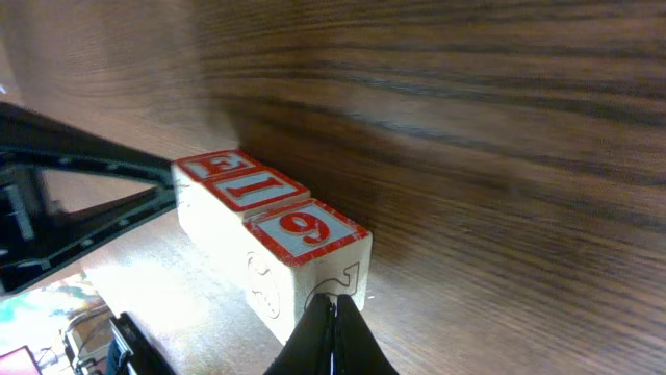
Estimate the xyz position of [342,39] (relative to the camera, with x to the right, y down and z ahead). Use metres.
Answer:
(0.004, -0.045, 0.103)

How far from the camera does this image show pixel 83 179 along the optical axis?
0.44 metres

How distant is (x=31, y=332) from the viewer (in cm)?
197.3

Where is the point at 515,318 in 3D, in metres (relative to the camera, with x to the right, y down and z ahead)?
(0.049, 0.035, 0.089)

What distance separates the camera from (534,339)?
3.42 inches

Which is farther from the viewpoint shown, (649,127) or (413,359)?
(413,359)

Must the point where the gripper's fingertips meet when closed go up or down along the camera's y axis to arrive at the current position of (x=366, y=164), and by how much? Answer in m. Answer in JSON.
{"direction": "up", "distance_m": 0.042}

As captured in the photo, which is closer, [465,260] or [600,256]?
[600,256]

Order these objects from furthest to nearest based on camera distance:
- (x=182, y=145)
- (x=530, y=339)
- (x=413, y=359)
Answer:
(x=182, y=145) → (x=413, y=359) → (x=530, y=339)

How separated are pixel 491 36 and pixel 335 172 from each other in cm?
6.3

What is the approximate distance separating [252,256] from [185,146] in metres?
0.12

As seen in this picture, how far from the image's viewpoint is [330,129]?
4.58 inches

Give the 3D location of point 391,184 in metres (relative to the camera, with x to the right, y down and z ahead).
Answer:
(0.019, 0.000, 0.105)

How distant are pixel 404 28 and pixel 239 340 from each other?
0.21m

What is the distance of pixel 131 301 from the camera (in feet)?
1.47

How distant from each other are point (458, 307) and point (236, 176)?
0.302 ft

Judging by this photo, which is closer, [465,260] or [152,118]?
[465,260]

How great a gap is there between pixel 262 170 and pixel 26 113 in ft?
0.32

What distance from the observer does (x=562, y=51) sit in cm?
6.7

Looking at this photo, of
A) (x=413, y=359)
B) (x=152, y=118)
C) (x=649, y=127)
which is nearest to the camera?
(x=649, y=127)

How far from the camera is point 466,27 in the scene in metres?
0.08

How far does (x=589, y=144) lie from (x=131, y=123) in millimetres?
280

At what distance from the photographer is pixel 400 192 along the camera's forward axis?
104mm

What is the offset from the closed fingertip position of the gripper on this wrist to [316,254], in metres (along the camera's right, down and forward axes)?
(-0.003, -0.016, 0.000)

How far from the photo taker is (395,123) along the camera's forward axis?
0.10 m

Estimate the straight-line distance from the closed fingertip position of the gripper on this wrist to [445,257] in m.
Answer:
0.04

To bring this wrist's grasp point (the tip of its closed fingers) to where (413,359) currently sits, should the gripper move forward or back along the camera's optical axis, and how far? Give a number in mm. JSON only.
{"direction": "forward", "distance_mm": 24}
